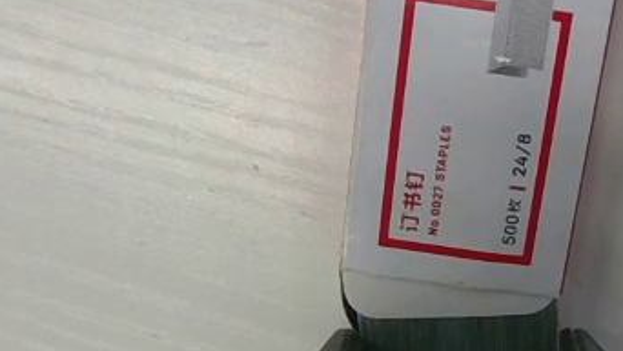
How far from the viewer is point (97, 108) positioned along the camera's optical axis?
153 mm

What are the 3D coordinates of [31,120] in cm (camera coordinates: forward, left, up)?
(15.6, 4.9, 0.9)

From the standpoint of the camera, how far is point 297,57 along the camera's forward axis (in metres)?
0.144

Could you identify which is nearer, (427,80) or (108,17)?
(427,80)

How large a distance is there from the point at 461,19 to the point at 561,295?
0.183 feet

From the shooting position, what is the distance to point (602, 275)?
0.463 ft

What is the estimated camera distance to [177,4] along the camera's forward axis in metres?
0.146

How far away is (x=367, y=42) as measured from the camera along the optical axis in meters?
0.130

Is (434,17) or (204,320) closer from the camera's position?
(434,17)

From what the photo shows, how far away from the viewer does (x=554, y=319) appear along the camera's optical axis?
136mm

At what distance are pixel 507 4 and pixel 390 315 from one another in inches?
2.24

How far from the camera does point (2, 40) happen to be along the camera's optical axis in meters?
0.153

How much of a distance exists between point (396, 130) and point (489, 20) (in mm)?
23

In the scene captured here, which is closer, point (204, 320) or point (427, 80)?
point (427, 80)

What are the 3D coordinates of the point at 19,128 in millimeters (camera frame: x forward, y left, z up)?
(156, 51, 8)

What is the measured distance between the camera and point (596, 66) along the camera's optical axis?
0.125 m

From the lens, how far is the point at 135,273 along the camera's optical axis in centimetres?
15.9

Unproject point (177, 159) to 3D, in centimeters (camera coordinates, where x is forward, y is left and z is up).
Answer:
(15.2, 2.3, 0.3)

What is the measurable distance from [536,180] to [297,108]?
0.146ft

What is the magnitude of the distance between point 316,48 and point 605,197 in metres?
0.058
